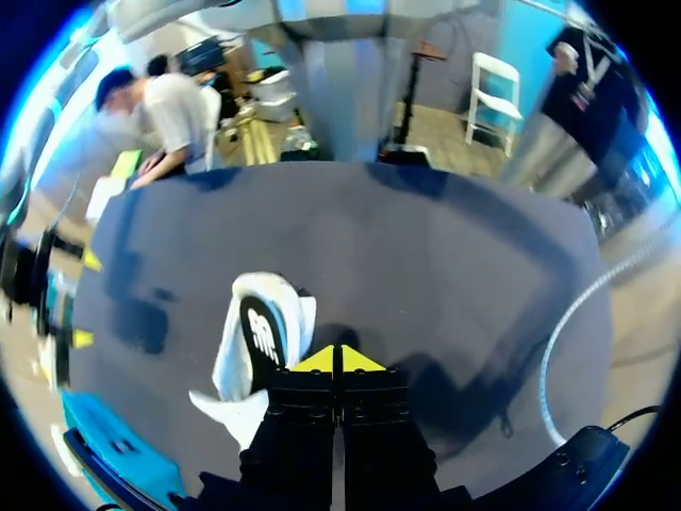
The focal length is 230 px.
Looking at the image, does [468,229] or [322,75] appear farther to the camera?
[322,75]

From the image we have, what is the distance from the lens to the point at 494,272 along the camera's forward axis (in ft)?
1.012

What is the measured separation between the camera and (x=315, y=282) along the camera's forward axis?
12.84 inches

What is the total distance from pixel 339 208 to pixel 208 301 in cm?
27.4

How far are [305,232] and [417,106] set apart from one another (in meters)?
2.171

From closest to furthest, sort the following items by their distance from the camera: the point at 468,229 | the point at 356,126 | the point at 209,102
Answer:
the point at 468,229
the point at 356,126
the point at 209,102

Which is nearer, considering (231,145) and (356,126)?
(356,126)

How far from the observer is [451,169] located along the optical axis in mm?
1362

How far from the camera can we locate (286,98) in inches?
60.08

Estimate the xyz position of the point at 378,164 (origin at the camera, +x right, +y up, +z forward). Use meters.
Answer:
(0.078, 0.188, 0.407)

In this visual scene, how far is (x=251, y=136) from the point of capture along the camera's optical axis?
1691 mm

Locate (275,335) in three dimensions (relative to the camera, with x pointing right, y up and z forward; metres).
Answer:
(-0.064, -0.076, 0.213)

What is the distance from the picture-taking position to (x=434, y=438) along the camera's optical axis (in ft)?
0.728

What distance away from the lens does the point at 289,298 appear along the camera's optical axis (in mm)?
224

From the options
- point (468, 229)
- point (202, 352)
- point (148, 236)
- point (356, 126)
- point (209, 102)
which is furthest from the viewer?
point (209, 102)

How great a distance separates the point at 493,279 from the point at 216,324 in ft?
1.479

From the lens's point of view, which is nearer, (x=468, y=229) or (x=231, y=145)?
(x=468, y=229)

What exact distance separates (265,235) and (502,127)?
246.2cm

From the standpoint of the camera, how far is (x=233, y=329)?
227 mm

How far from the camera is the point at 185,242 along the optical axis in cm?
37.6

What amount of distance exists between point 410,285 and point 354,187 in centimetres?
19.7

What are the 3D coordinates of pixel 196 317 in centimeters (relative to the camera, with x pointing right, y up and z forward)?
(-23.9, -9.5, 31.5)

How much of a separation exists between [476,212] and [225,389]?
467 millimetres
